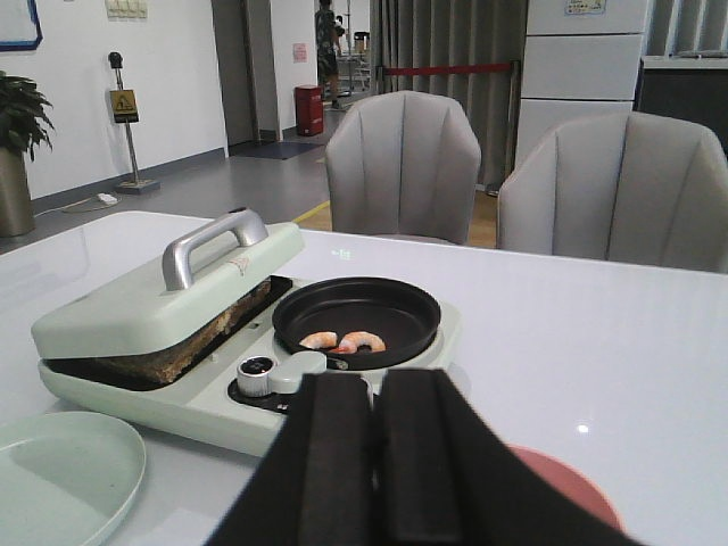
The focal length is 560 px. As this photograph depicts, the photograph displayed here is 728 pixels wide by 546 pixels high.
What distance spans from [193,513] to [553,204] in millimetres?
1079

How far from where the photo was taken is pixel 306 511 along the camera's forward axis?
74mm

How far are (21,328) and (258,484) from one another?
751 millimetres

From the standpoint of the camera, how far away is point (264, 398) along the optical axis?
1.469 ft

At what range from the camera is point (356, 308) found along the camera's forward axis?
0.603m

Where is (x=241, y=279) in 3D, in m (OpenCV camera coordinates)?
(-0.112, 0.018, 0.525)

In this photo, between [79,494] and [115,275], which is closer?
[79,494]

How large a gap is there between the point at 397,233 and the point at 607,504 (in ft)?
5.199

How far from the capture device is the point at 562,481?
37.9 cm

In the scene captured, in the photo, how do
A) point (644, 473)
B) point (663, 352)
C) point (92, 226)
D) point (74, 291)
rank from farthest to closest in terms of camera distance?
point (92, 226), point (74, 291), point (663, 352), point (644, 473)

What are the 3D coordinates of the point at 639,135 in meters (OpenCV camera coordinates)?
(0.608, -0.270, 1.232)

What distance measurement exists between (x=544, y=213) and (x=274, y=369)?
1001mm

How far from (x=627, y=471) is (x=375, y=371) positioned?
21.3cm

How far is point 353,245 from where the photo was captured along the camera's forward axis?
0.953 meters

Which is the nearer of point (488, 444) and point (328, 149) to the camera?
point (488, 444)

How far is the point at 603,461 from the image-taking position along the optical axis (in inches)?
18.11

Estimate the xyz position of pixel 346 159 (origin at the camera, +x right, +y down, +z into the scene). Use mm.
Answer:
(-46, -317, 1773)

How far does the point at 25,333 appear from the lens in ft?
2.269

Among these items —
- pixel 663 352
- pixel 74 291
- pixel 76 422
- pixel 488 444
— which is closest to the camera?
pixel 488 444

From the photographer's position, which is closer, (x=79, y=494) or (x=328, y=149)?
(x=79, y=494)

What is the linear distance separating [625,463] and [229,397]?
1.063 feet

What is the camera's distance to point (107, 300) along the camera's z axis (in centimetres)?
50.5

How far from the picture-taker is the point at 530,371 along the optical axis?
58.4 cm
